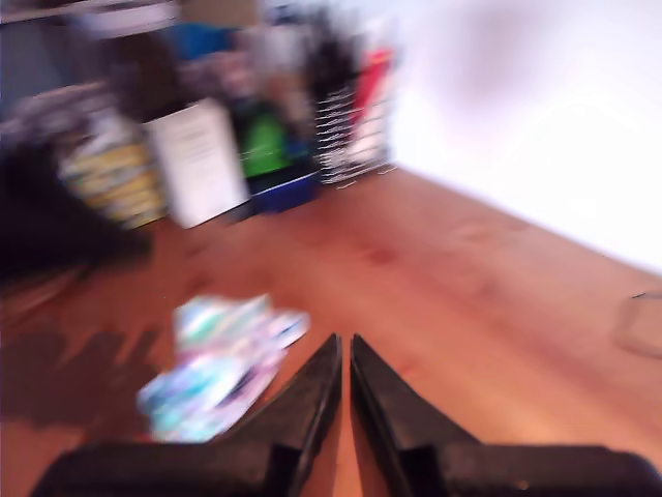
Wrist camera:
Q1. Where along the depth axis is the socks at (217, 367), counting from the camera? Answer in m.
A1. About 0.474 meters from the camera.

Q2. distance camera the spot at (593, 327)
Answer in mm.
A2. About 511 millimeters.

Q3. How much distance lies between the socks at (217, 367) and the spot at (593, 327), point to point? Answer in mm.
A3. About 399 millimeters apart.

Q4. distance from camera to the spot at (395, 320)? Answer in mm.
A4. Around 539 millimeters.

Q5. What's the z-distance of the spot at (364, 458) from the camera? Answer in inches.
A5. 4.0 inches, roughly.

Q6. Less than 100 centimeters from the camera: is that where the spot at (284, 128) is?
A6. yes

